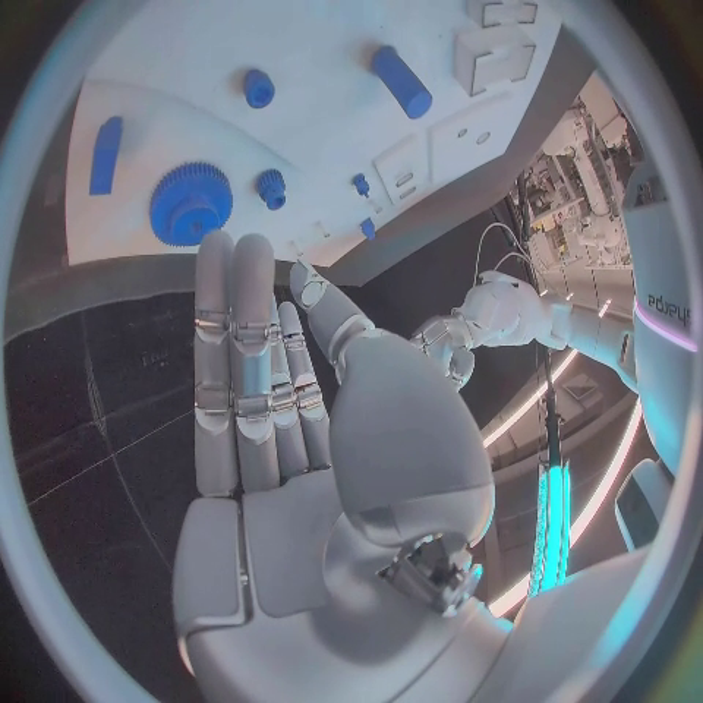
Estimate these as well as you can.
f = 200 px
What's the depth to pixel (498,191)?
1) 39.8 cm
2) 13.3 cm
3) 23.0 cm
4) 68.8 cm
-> 1
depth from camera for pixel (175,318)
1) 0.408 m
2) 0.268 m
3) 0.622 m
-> 3
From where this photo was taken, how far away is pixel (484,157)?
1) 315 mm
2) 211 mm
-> 2
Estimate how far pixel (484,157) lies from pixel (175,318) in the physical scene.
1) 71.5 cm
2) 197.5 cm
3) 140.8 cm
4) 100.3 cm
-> 4
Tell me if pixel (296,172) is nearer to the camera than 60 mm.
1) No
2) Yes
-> 1
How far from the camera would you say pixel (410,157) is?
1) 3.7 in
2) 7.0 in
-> 2
